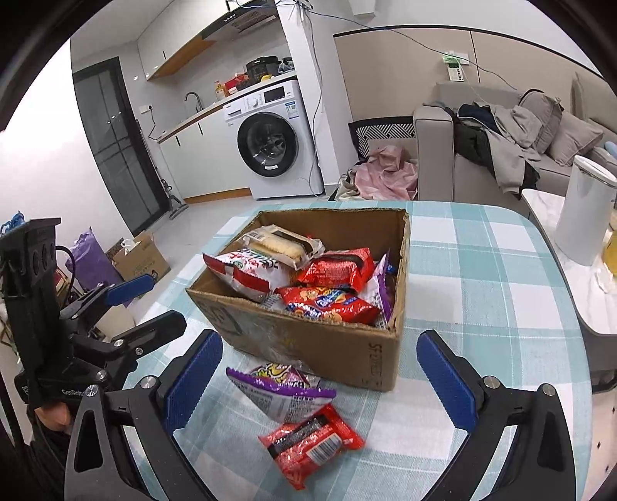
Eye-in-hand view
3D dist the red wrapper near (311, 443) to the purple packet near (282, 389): 2.3 inches
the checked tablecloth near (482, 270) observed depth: 11.9 inches
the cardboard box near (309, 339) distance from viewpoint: 7.2 inches
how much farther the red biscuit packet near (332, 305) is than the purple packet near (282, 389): 1.5 inches
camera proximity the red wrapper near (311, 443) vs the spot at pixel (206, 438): the red wrapper near (311, 443)
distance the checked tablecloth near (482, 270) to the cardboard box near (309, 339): 11.4 inches
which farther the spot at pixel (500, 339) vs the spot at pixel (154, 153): the spot at pixel (154, 153)
